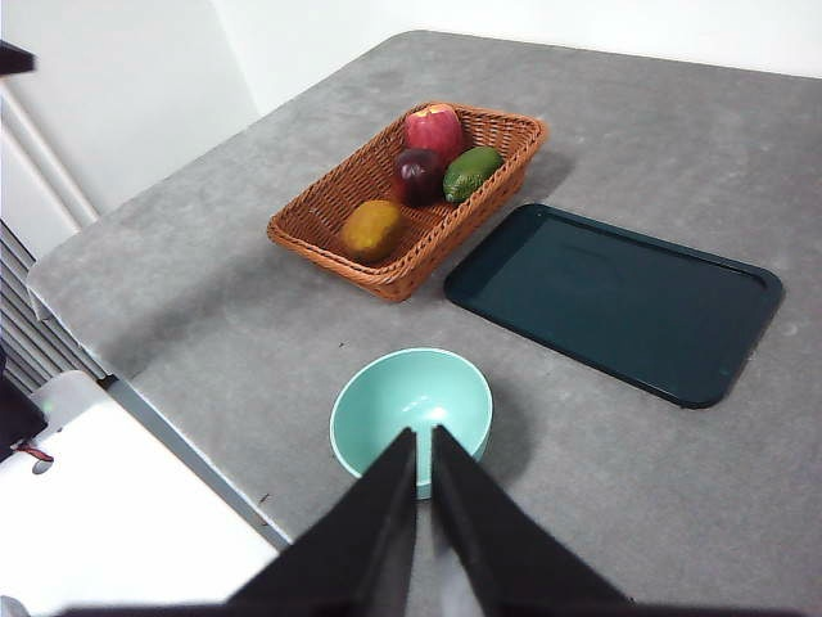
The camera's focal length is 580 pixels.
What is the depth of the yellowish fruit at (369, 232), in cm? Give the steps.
Real size ≈ 6.1 cm
Edges: (341, 232), (401, 232)
Size in the image = 401 - 341 = 60 px
Distance from the camera = focal length × real size / size in the image = 580 × 6.1 / 60 = 59.0 cm
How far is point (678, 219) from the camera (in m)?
0.582
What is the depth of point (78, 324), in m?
0.656
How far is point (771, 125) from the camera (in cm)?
65.7
